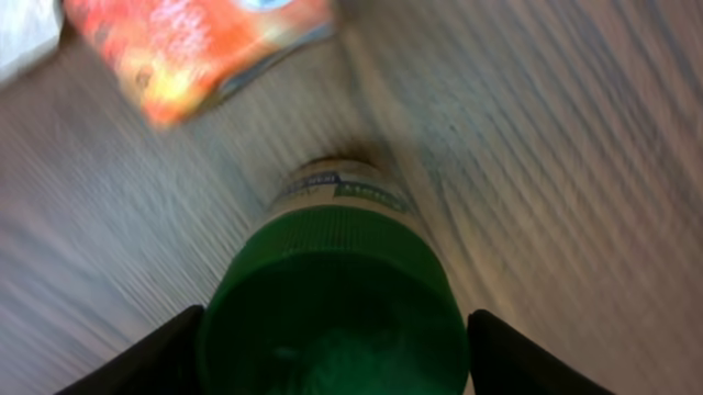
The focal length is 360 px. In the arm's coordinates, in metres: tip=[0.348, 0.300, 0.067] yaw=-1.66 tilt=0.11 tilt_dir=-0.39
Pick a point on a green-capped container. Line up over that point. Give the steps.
Green-capped container: pixel (333, 319)
Where the gripper would land: (347, 326)
Offset right in the picture ≈ -0.003 m
Offset up in the picture ≈ 0.013 m
Picture right, in the arm's axes = (cos(yaw), sin(yaw)) = (cos(-1.66), sin(-1.66)) = (-0.089, -0.996)
Picture up, in the arm's axes = (-sin(yaw), cos(yaw)) = (0.996, -0.089)
Move = offset right · picture right + offset up · picture up = -0.003 · (-0.089, -0.996) + 0.013 · (0.996, -0.089) = (0.013, 0.002) m
New position = tip + move = (0.348, 0.300) + (0.013, 0.002) = (0.361, 0.302) m
Distance to move = √(0.013² + 0.002²) = 0.013 m
Already lined up (within 0.02 m)? 0.013 < 0.02, so yes
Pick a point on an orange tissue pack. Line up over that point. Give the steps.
Orange tissue pack: pixel (183, 48)
Where the gripper would land: (347, 326)
Offset right in the picture ≈ -0.052 m
Offset up in the picture ≈ 0.072 m
Picture right, in the arm's axes = (cos(yaw), sin(yaw)) = (cos(-1.66), sin(-1.66)) = (-0.089, -0.996)
Picture up, in the arm's axes = (-sin(yaw), cos(yaw)) = (0.996, -0.089)
Move = offset right · picture right + offset up · picture up = -0.052 · (-0.089, -0.996) + 0.072 · (0.996, -0.089) = (0.076, 0.045) m
New position = tip + move = (0.348, 0.300) + (0.076, 0.045) = (0.424, 0.345) m
Distance to move = √(0.076² + 0.045²) = 0.088 m
Already lined up (within 0.02 m)? 0.088 ≥ 0.02, so no
